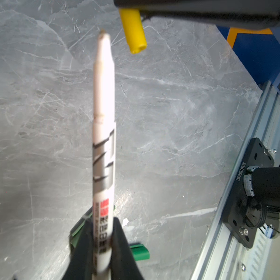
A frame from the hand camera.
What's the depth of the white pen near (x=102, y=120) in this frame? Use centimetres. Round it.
About 6 centimetres.

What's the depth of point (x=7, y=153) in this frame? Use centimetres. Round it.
About 14 centimetres.

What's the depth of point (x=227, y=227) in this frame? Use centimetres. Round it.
About 30 centimetres.

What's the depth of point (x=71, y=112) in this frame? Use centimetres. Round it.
About 18 centimetres.

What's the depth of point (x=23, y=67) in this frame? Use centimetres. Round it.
About 16 centimetres.

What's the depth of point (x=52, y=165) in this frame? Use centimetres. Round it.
About 16 centimetres.

